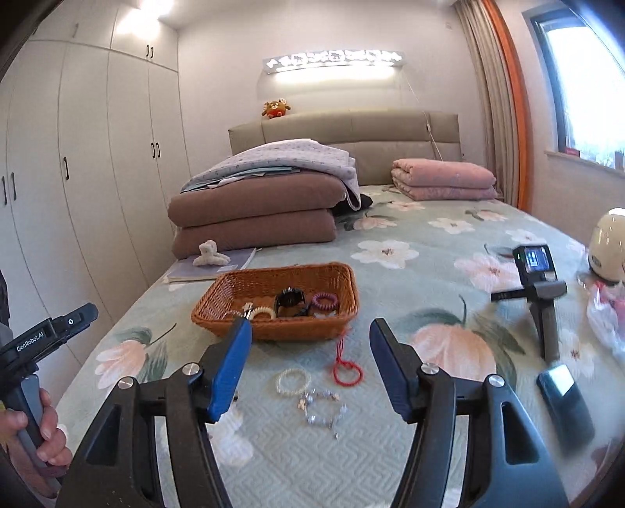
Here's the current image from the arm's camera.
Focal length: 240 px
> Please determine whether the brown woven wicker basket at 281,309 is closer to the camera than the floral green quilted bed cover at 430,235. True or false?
True
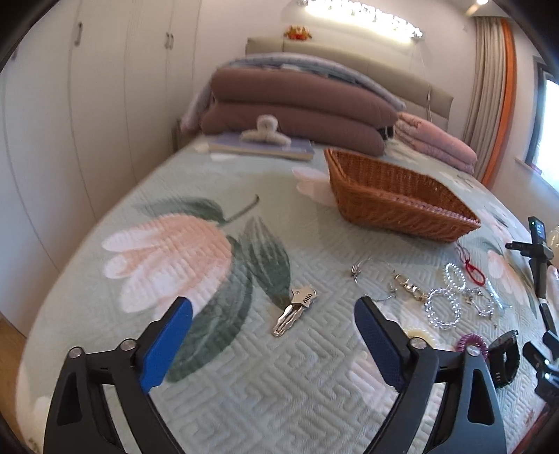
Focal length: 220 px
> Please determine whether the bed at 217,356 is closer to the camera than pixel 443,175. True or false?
True
